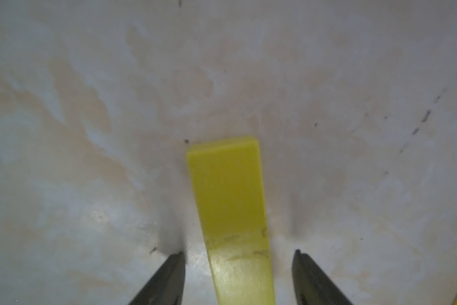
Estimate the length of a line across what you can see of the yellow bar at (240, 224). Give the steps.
True span ≈ 2.8 cm
Opposite edges: (202, 229), (266, 222)
Span in the image = √((266 - 202)² + (229 - 222)²) = 64 px
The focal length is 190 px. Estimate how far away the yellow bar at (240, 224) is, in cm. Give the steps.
Distance from the camera = focal length × true span / span in the image = 190 × 2.8 / 64 = 8.3 cm
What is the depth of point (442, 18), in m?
0.081
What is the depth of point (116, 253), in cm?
9.1
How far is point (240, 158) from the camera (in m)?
0.073
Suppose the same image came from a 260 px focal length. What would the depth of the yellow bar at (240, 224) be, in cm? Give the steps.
Distance from the camera = focal length × true span / span in the image = 260 × 2.8 / 64 = 11.4 cm
